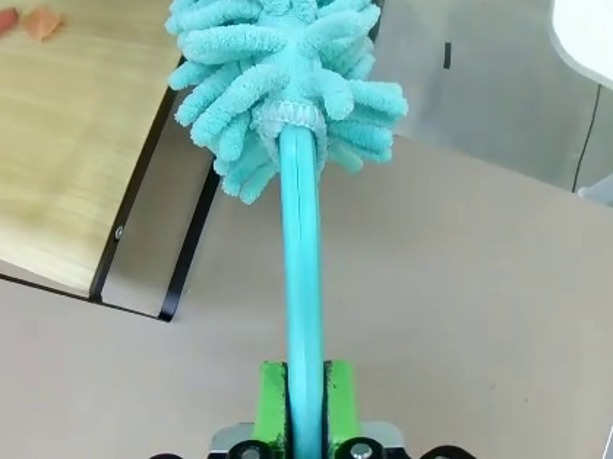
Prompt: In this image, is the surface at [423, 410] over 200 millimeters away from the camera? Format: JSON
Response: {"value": true}

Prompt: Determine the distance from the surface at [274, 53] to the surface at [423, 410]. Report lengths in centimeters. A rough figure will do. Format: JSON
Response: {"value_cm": 33}

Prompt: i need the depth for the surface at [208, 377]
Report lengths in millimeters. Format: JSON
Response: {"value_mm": 396}

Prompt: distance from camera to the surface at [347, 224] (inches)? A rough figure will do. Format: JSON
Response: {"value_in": 17}

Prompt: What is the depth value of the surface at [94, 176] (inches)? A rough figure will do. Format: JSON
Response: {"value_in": 10}

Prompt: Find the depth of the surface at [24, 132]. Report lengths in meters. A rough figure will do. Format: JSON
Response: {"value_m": 0.27}

